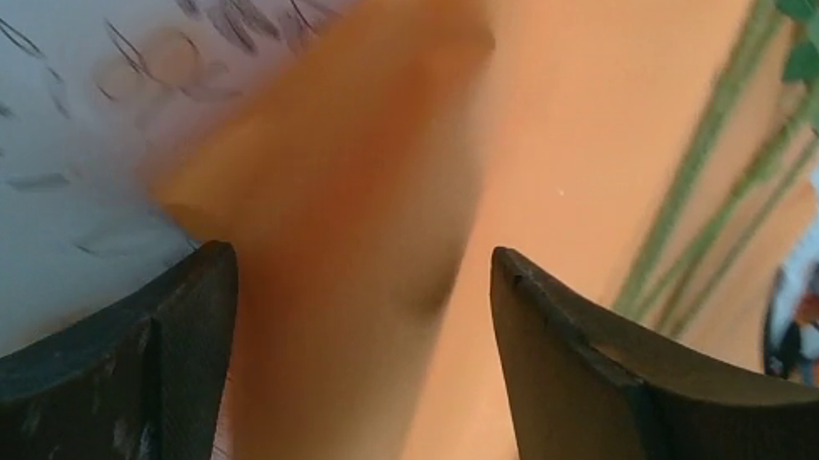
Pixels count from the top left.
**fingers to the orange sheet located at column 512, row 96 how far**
~79 mm.

